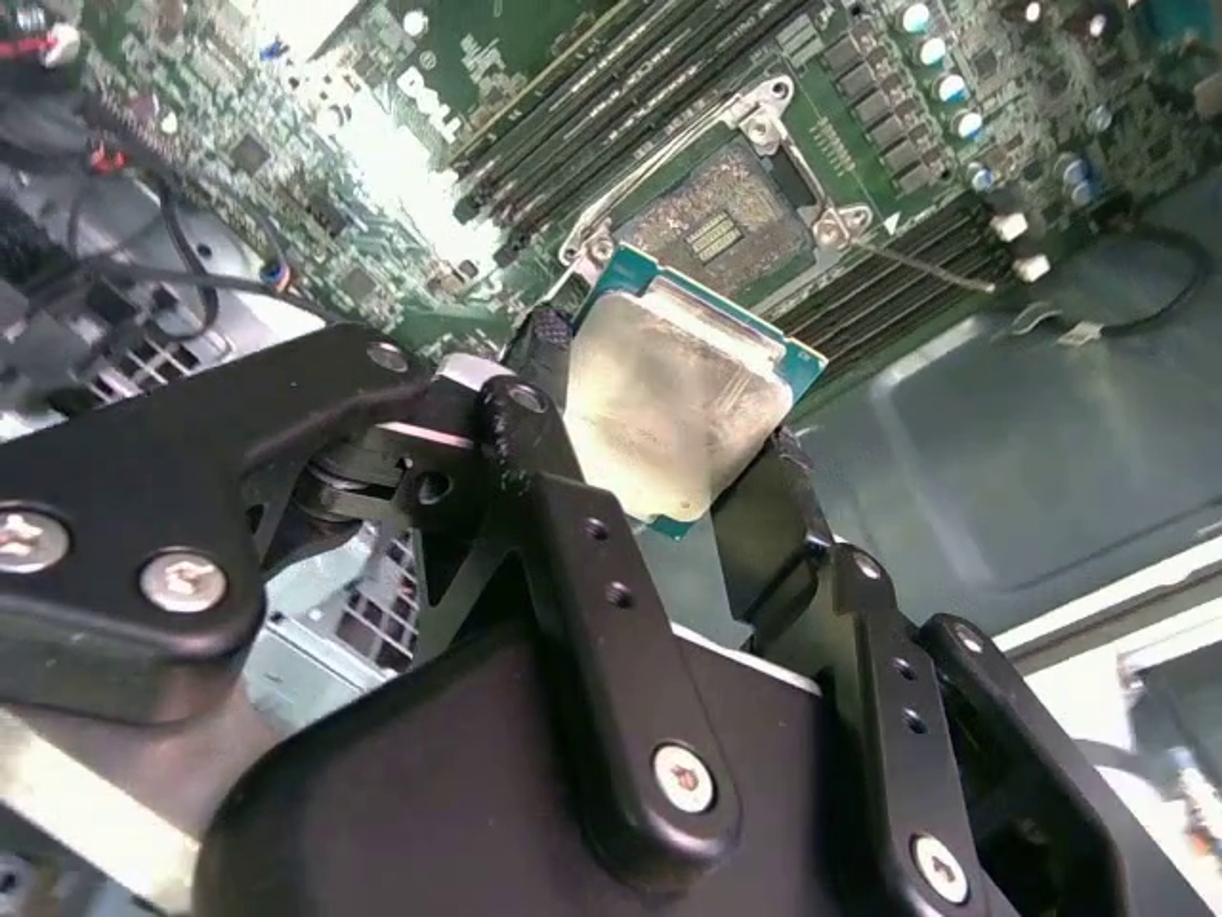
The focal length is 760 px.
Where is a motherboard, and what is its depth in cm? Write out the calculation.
Pixel: (850, 167)
Opposite edges: (191, 186), (1179, 186)
Apparent size = 1179 - 191 = 988 px
True size ≈ 36.3 cm
Depth = focal length × true size / apparent size = 760 × 36.3 / 988 = 27.9 cm
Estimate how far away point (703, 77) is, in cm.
25.5
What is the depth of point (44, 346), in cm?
23.6
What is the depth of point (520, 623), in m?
0.08
